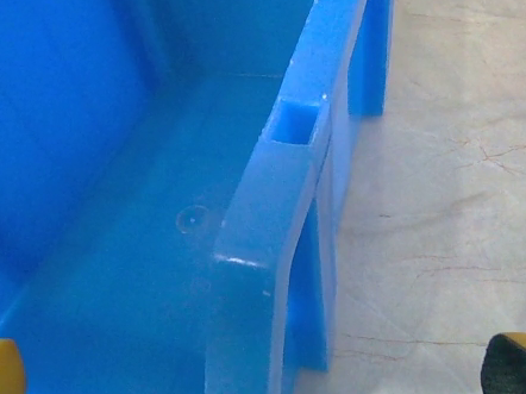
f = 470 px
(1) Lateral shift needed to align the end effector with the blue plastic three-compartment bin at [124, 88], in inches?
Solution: 2.8 inches to the left.
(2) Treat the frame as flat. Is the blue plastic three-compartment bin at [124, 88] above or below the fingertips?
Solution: Above.
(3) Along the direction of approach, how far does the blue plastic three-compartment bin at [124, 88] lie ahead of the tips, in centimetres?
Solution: 19.2 centimetres.
